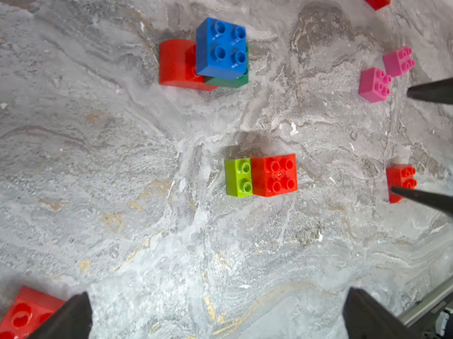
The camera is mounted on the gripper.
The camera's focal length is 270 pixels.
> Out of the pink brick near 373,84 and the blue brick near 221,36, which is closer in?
the blue brick
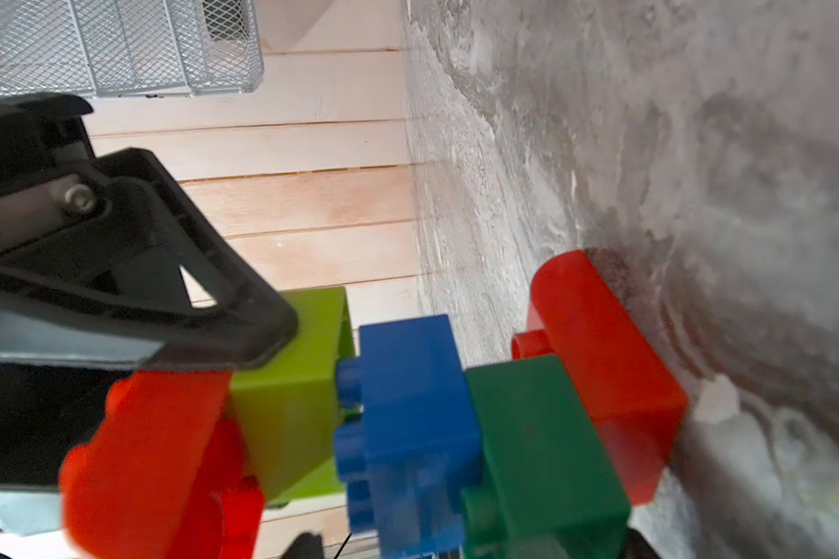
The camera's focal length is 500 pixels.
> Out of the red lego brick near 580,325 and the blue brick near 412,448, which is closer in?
the blue brick
